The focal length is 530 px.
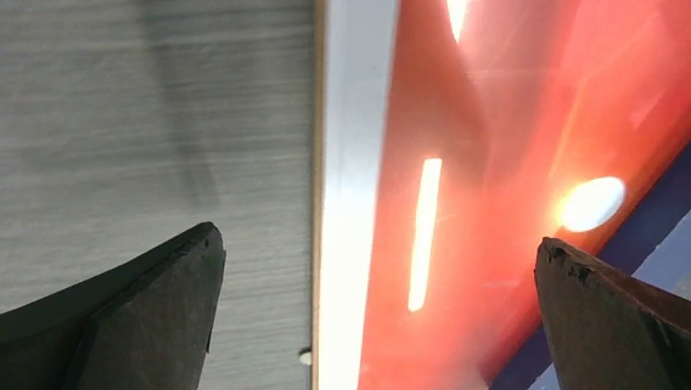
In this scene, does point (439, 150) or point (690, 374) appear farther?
point (439, 150)

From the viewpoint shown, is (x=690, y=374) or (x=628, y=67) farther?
(x=628, y=67)

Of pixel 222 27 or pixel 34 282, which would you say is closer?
pixel 222 27

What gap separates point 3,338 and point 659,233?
7.52 inches

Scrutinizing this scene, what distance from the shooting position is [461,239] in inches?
7.31

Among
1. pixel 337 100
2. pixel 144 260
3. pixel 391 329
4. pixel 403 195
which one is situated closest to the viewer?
pixel 144 260

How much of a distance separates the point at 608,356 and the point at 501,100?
78 mm

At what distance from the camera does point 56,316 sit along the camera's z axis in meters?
0.09

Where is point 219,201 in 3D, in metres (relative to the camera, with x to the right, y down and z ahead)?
(-0.037, 0.002, 0.162)

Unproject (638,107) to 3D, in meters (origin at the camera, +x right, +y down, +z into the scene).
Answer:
(0.092, -0.028, 0.156)

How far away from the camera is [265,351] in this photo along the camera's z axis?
0.708 ft

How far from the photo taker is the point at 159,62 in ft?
0.43

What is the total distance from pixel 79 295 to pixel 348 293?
0.358 ft

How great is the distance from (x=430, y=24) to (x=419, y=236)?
7.7cm

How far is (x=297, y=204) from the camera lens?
0.17 metres

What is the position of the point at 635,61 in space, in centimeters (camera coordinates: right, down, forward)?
(8.5, -3.9, 14.5)

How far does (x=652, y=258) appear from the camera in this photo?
185 mm

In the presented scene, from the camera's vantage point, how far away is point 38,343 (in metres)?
0.07

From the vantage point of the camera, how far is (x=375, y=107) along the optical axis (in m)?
0.14

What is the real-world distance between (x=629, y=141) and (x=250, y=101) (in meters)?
0.12

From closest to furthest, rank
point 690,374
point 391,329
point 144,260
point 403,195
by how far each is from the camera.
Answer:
point 690,374 < point 144,260 < point 403,195 < point 391,329

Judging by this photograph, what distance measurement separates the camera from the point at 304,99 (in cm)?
14.3

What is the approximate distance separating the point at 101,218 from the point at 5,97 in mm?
42
